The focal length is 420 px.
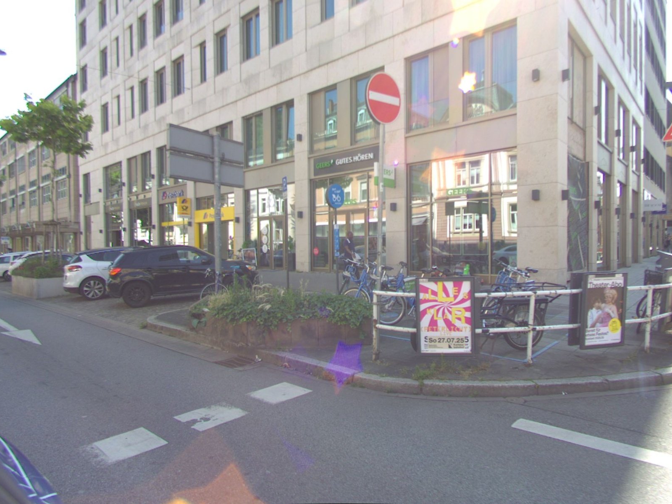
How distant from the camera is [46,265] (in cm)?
1721

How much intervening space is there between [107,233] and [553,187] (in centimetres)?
3447

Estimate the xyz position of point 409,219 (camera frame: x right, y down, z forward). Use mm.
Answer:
(2644, -1126, 14912)

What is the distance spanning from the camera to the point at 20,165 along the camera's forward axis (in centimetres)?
5250

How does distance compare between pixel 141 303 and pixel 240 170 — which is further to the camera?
pixel 141 303

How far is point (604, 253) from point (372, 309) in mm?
15874

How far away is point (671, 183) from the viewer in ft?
138

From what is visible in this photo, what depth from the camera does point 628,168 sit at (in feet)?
67.5

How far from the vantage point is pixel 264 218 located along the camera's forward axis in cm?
2053

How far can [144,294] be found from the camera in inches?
460

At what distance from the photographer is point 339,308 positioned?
20.9 feet

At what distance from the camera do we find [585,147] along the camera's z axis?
48.0 feet

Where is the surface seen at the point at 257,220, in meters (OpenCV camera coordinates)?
(-3.92, -1.51, 20.97)

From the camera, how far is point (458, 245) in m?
39.2

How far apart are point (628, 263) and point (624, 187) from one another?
3712mm

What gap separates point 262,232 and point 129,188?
54.2ft

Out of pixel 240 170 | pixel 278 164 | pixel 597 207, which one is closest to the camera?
pixel 240 170

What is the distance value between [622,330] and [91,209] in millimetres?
40774

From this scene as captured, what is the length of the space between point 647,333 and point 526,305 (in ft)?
5.22

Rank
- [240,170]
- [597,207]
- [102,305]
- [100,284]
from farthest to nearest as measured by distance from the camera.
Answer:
[597,207], [100,284], [102,305], [240,170]

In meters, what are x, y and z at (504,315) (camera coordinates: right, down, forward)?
(2.25, 0.82, 5.52)

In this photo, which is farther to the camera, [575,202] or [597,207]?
[597,207]

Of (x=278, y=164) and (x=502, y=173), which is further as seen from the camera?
(x=502, y=173)
